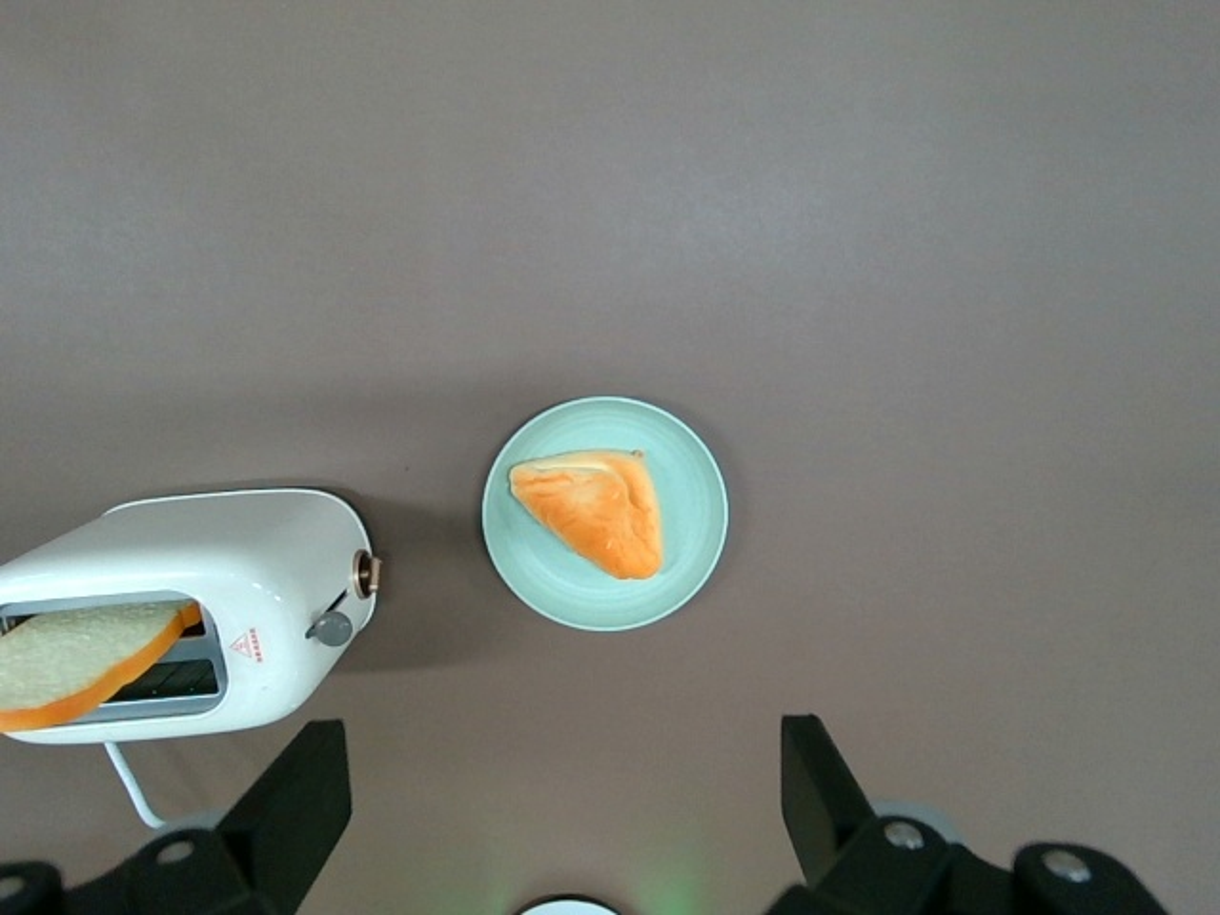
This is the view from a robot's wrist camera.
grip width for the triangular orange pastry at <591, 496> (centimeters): 10.2
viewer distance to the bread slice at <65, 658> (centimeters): 44.1
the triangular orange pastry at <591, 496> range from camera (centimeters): 58.9
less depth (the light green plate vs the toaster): toaster
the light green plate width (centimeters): 20.6
